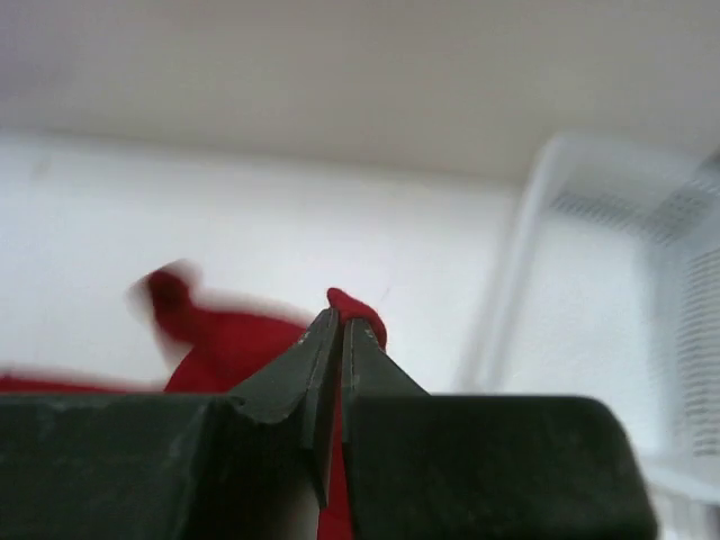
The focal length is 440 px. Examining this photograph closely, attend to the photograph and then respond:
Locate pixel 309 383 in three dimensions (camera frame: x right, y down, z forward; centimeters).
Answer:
(-1.0, 2.1, 8.8)

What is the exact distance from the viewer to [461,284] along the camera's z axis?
1.772ft

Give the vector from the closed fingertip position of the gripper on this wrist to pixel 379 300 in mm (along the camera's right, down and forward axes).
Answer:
(30, 13, 384)

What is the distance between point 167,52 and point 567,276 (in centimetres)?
52.9

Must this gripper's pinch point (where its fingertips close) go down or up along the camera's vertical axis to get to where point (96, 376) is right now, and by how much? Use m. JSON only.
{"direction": "down", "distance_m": 0.098}

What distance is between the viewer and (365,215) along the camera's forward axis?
58.1 cm

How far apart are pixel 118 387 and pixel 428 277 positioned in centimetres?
38.2

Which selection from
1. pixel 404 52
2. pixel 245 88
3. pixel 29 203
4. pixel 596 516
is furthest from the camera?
pixel 29 203

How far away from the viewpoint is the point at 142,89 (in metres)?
0.53

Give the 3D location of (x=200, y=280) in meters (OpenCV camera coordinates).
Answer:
(-0.198, 0.005, 0.546)

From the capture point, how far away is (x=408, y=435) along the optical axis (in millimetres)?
33

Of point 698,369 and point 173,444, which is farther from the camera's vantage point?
point 698,369

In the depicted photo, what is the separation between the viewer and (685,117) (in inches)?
19.07

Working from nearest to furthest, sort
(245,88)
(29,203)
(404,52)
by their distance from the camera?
(404,52), (245,88), (29,203)

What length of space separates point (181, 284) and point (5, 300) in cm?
21.9

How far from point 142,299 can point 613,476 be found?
22.91 inches

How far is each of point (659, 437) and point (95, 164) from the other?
78.5cm

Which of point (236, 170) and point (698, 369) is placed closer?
point (698, 369)

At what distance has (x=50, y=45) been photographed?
480 millimetres

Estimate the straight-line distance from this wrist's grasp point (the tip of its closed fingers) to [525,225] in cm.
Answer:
38.5

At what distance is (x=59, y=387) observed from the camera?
19.44 inches

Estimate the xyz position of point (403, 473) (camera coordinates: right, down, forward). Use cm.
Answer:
(0.3, 1.4, 3.1)

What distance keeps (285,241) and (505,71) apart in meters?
0.32

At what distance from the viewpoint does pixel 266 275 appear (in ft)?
1.80

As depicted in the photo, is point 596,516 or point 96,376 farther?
point 96,376

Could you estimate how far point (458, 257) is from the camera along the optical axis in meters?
0.56

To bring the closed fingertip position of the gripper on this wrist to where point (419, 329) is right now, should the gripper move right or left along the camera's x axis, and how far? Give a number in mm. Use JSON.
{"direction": "right", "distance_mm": 75}
